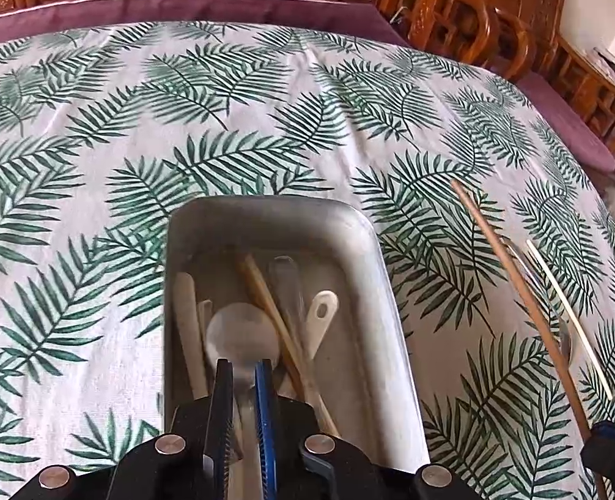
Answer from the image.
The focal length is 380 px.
The depth of pixel 77,104 is 321 mm.
When pixel 505,215 and pixel 194,154 are compared by camera distance, the farther is pixel 505,215.
The z-distance from the camera to pixel 206,297 is 228 mm.
From the lens, pixel 485,492 is about 201 mm away.
